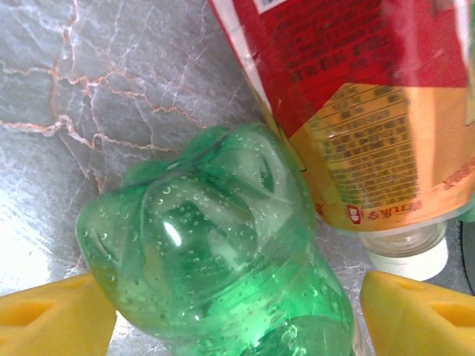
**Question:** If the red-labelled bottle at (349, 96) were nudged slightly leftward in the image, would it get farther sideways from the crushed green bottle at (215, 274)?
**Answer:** no

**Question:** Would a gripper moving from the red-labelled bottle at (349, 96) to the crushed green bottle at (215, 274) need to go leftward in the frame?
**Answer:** yes

